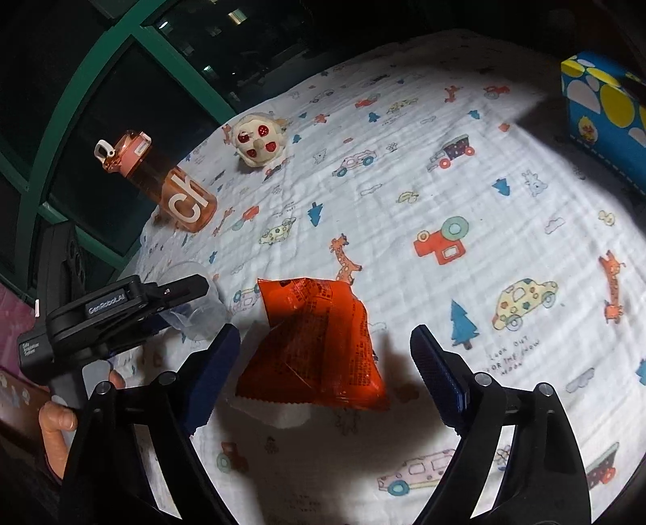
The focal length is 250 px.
the point at (x=218, y=157) depth: 0.505 m.
orange snack wrapper position in the image: (x=319, y=347)
nearest pick (the point at (x=229, y=438), the point at (x=453, y=89)): The point at (x=229, y=438).
